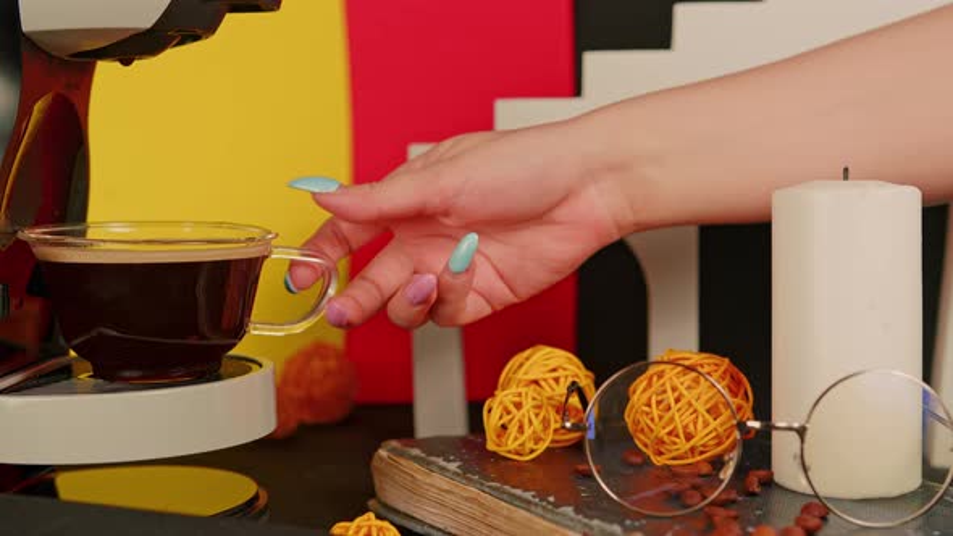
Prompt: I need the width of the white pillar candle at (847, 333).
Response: The white pillar candle at (847, 333): about 5.3 centimetres.

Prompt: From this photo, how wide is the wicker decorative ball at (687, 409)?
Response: 4.8 centimetres or so.

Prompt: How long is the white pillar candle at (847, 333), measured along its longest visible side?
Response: Roughly 11.4 centimetres.

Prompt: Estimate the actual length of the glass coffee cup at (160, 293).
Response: I'd guess 10.1 centimetres.

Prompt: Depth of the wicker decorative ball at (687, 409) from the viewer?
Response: Its depth is about 65.9 centimetres.

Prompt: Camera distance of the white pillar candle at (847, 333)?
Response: Its depth is about 63.3 centimetres.

